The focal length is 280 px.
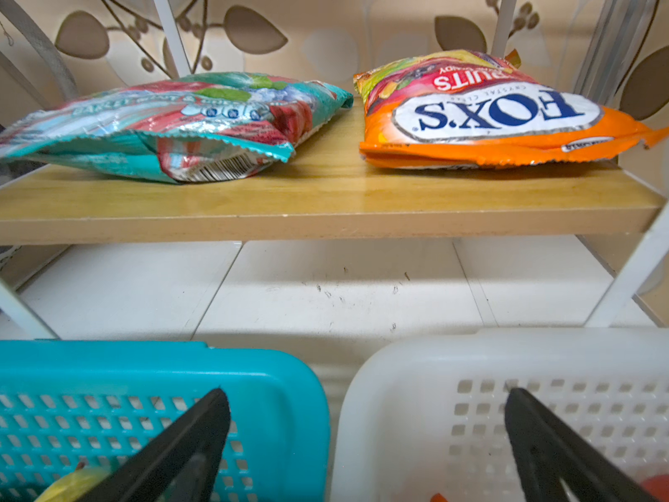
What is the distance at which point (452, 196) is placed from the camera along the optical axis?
0.11 m

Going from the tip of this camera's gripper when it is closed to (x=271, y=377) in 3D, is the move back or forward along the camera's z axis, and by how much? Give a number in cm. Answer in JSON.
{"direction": "forward", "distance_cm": 2.9}

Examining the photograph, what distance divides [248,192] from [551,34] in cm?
46.8

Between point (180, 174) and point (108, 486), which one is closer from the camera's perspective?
point (108, 486)

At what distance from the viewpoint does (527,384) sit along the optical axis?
0.408 ft

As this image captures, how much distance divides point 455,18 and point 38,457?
53.4cm

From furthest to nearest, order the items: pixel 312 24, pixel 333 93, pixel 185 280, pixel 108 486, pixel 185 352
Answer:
pixel 312 24 → pixel 185 280 → pixel 333 93 → pixel 185 352 → pixel 108 486

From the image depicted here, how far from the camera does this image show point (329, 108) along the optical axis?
0.563 ft

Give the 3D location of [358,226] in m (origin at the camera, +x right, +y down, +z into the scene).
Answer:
(0.010, -0.009, 0.108)

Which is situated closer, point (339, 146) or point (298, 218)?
point (298, 218)

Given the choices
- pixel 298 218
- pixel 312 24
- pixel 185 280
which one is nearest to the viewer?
pixel 298 218

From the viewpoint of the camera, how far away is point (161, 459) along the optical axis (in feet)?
0.24

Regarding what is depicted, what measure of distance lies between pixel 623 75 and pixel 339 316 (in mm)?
468

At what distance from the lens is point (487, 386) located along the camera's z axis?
12.8cm

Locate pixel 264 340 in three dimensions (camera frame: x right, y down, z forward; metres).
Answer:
(-0.062, 0.076, 0.269)

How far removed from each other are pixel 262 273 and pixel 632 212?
313 millimetres

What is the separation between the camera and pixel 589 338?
0.385 ft

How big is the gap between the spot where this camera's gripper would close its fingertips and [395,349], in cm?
3.6

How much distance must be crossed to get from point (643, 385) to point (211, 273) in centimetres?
36.8

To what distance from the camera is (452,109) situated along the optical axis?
124 millimetres

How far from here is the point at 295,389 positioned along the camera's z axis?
119mm

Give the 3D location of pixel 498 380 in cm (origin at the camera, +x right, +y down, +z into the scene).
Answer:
(7.8, 5.7, 12.5)

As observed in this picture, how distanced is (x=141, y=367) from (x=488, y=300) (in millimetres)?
275

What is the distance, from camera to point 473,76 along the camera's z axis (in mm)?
136

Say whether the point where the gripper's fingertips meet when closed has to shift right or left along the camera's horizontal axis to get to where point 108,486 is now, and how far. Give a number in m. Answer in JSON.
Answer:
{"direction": "left", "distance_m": 0.056}

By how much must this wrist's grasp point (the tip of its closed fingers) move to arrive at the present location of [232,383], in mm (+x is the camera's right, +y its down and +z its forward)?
(-54, 6, 35)
